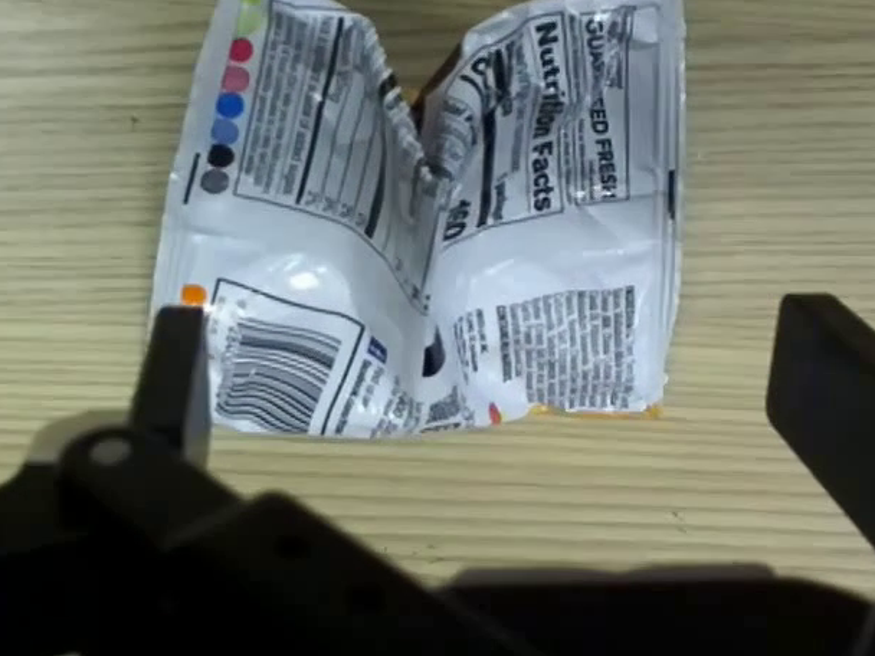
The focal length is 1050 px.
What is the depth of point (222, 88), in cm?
21.4
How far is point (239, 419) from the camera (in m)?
0.26
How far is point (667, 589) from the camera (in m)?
0.09
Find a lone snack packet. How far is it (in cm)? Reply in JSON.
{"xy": [305, 266], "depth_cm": 23.4}
